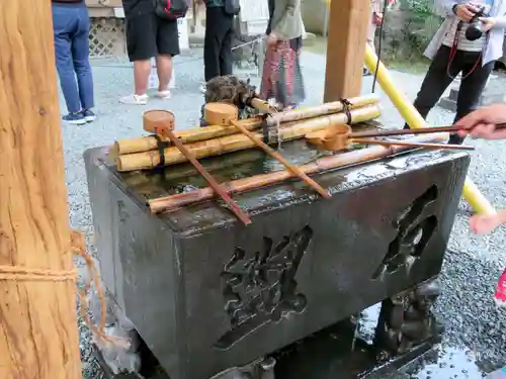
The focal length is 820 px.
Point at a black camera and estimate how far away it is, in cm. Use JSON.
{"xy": [476, 26], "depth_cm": 339.3}
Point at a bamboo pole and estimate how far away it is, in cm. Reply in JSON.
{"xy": [286, 174], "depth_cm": 220.1}
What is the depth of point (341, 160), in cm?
228.8
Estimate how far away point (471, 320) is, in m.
2.789
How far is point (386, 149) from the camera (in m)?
2.360
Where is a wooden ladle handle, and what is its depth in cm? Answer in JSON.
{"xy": [410, 144], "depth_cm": 235.5}
